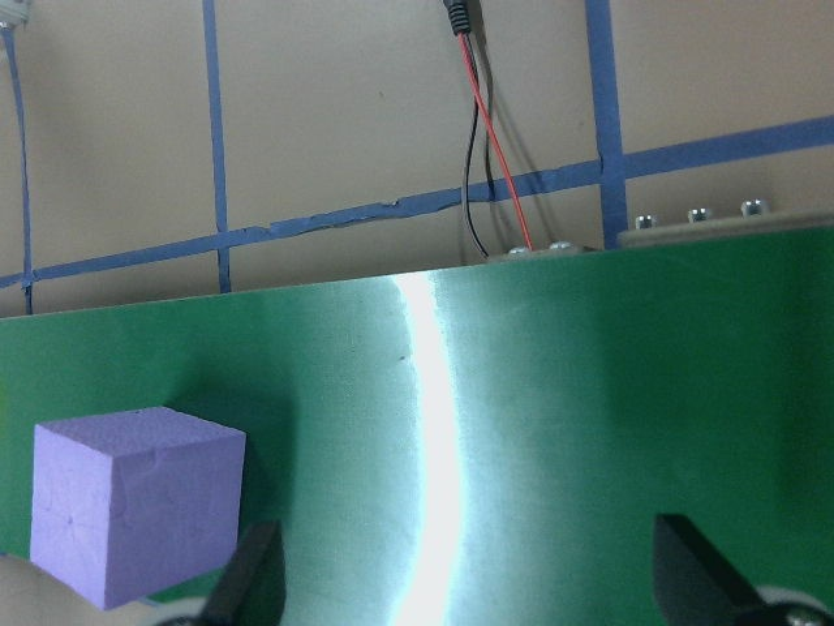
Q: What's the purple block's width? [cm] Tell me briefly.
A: Roughly 8.3 cm.
